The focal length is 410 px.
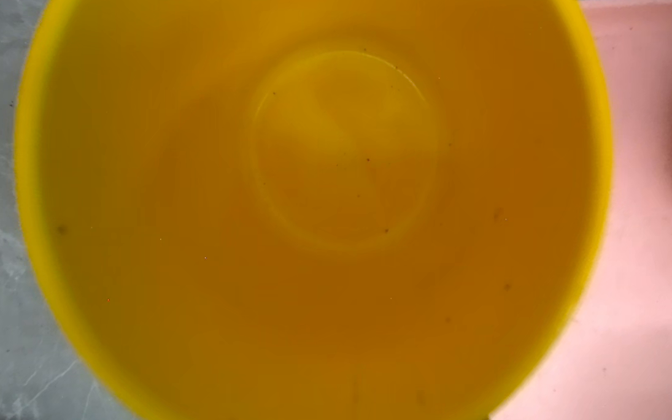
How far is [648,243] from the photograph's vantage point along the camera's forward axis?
14.9 centimetres

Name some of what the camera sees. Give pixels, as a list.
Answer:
- yellow mug [309,151]

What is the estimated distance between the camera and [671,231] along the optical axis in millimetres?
147

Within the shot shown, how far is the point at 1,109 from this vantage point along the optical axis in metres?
0.165

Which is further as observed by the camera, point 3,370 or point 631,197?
point 3,370

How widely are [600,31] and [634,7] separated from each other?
0.012m

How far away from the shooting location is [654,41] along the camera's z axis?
0.451ft

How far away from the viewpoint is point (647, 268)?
150 millimetres

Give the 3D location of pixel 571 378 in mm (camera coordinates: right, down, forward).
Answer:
(89, 58, 158)

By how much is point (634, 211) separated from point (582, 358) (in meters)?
0.055

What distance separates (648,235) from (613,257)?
15 mm

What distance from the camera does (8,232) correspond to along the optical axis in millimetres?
172

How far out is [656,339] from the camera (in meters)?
0.154

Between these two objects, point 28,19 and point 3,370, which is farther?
point 3,370

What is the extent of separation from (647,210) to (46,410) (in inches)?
9.54

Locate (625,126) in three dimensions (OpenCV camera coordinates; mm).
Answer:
(107, -29, 143)

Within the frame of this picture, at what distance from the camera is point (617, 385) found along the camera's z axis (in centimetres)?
15.7
